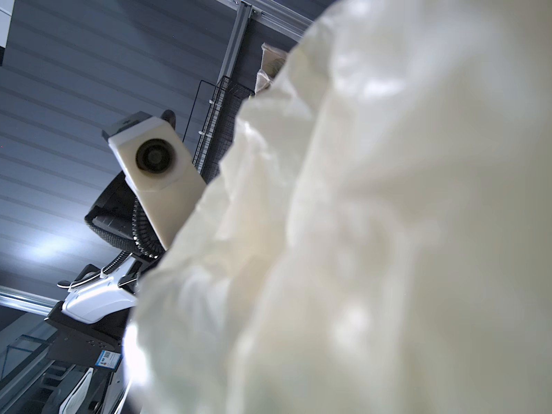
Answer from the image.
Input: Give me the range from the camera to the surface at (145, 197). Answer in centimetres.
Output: Around 14 centimetres.
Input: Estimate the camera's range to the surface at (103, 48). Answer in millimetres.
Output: Around 653 millimetres.
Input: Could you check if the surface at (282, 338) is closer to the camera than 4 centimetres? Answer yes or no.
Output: No.
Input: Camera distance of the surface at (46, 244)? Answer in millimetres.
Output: Around 740 millimetres.
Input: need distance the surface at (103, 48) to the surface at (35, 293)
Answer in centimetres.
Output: Around 75 centimetres.
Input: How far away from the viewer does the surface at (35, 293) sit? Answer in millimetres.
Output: Around 767 millimetres.
